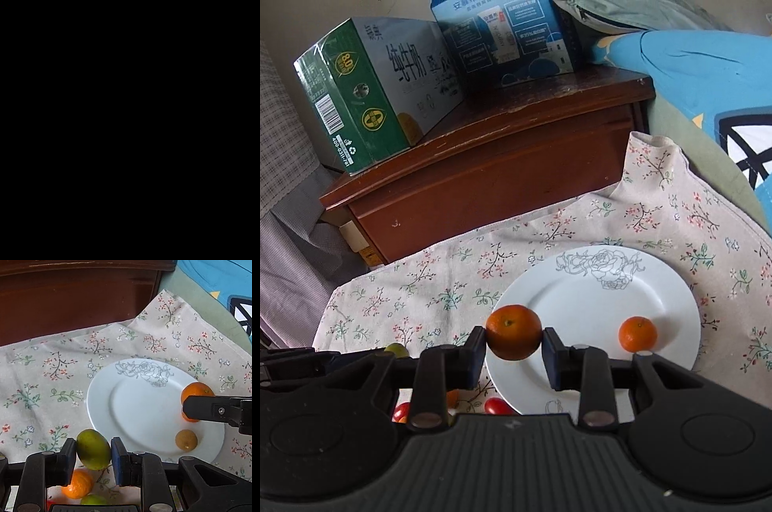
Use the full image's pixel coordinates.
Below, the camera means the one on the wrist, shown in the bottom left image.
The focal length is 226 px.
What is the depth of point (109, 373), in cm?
33.3
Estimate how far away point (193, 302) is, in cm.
37.1
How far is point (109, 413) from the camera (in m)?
0.29
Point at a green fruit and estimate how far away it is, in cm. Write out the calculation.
Location: (93, 448)
Endpoints: (90, 428), (97, 470)
Span in the image = √((97 − 90)² + (470 − 428)²) = 43 px
Actual span ≈ 2.8 cm
Depth = focal length × actual span / span in the image = 226 × 2.8 / 43 = 14.7 cm
